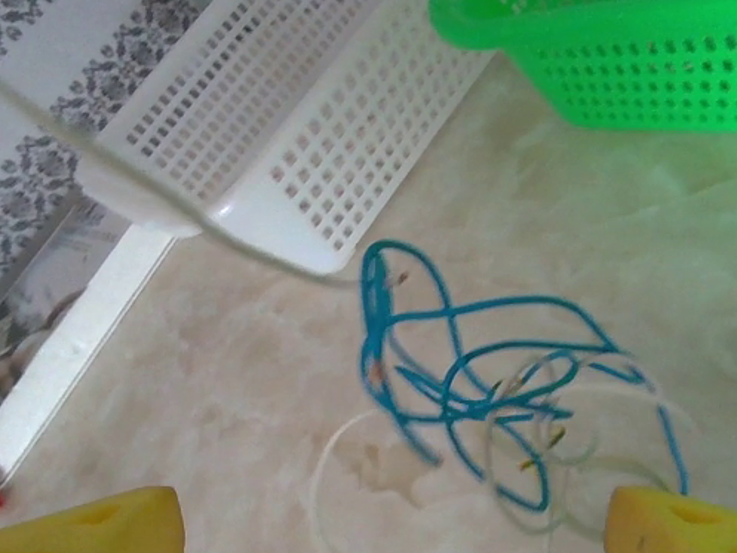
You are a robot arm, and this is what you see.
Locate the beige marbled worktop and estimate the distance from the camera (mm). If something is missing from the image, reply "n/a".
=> (186, 409), 382mm
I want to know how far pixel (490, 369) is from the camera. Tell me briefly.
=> The scene depth at pixel (490, 369) is 266mm.
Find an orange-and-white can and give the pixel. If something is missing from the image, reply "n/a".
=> n/a
